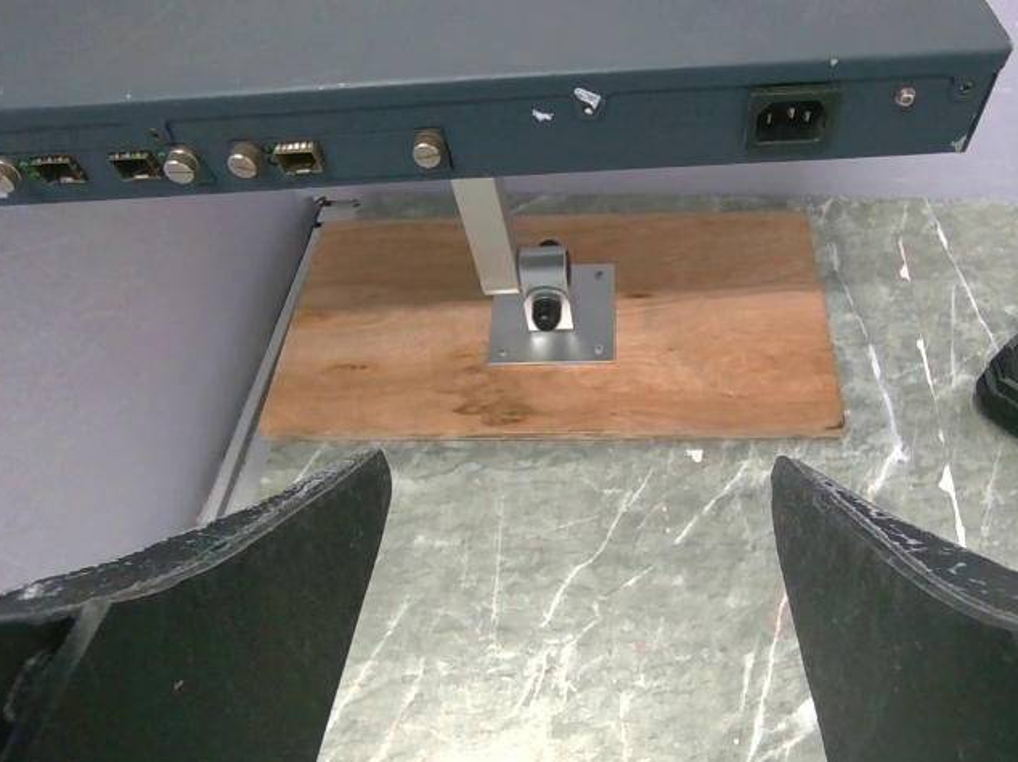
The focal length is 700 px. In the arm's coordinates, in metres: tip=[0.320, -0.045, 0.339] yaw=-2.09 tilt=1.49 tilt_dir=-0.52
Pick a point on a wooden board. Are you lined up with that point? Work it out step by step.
Wooden board: at (723, 369)
Where the gripper would land, going straight down: (608, 723)
Offset right in the image ~ 0.088 m
Offset up in the image ~ 0.244 m
Image right, in the arm's axes = (cos(yaw), sin(yaw)) = (cos(-2.09), sin(-2.09)) = (-0.496, -0.868)
Image up, in the arm's axes = (-sin(yaw), cos(yaw)) = (0.868, -0.496)
Move = offset right * image right + offset up * image up = 0.088 * (-0.496, -0.868) + 0.244 * (0.868, -0.496) = (0.168, -0.197) m
Target = tip + move = (0.320, -0.045) + (0.168, -0.197) = (0.488, -0.242) m
Distance to move = sqrt(0.168**2 + (-0.197)**2) = 0.259 m
Lined up (within 0.02 m)? 0.259 >= 0.02, so no
